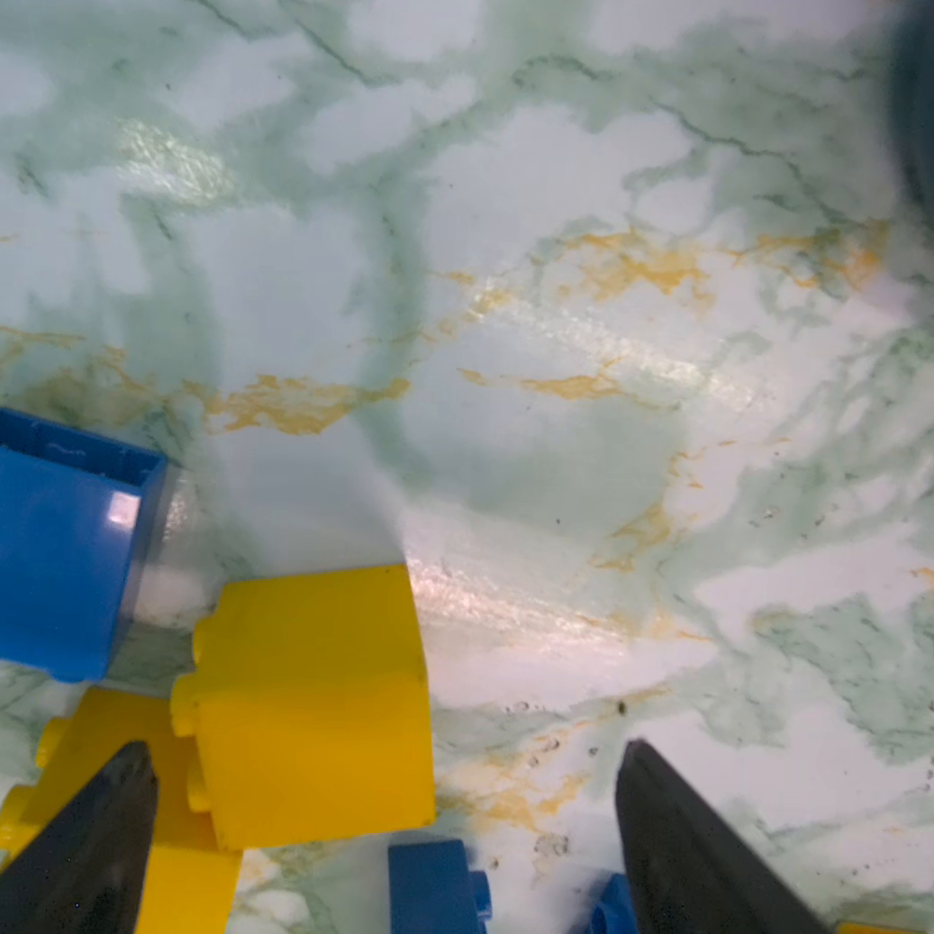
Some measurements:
<question>If I want the jaws centered on the blue lego at 43,543 vertically in the wrist view, how far up or down do I go (millimeters)?</question>
<answer>Looks like 24 millimetres up.</answer>
<question>Right or left: which way to slide the gripper toward the yellow lego at 310,702?</question>
<answer>Confirmed: left.</answer>
<question>In which direction and by how much should the end effector translate sideways to align with the blue lego at 43,543 (millimeters)?</question>
<answer>That's 57 millimetres to the left.</answer>
<question>How far does the arm still need to advance before the fingertips are even with the yellow lego at 310,702 (millimeters)?</question>
<answer>9 millimetres ahead.</answer>
<question>if the hand moves 10 millimetres straight ahead, does it still fall short of the blue lego at 43,543
Reply YES or NO.</question>
<answer>YES.</answer>
